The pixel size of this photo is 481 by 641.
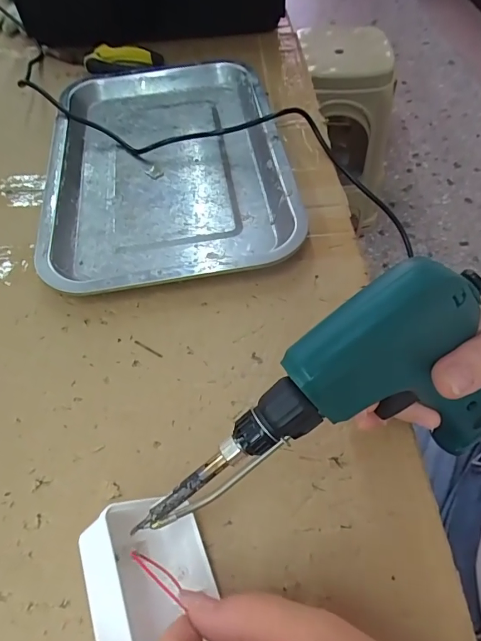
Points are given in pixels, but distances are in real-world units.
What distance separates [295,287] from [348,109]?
3.389ft

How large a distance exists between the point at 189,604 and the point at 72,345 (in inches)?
7.44

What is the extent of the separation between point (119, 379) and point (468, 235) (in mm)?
1498

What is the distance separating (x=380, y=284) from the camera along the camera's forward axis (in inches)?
7.26

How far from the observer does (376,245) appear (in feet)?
4.73

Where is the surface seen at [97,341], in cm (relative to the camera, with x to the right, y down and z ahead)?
(-10.2, 1.5, 30.3)

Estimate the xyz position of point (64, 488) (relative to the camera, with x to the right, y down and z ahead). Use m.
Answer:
(-0.103, 0.098, 0.250)

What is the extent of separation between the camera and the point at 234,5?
531 mm

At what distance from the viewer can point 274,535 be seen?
23.1 centimetres

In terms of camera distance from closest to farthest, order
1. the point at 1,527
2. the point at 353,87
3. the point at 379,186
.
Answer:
the point at 1,527, the point at 353,87, the point at 379,186

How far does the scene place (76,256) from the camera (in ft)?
1.15

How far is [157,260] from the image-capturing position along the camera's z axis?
0.34 metres

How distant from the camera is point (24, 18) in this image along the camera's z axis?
1.755 ft

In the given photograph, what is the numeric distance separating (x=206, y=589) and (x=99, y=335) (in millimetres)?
177

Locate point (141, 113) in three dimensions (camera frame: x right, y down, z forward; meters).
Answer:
(-0.106, -0.222, 0.458)

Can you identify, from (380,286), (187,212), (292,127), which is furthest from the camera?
(292,127)

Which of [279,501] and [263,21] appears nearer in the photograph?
[279,501]

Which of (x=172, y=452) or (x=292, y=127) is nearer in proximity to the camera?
(x=172, y=452)

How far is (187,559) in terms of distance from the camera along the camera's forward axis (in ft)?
0.71

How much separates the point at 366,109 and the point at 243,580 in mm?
1233

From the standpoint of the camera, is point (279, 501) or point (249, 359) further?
point (249, 359)

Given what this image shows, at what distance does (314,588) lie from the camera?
216 millimetres

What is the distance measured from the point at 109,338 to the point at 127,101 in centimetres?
30.8
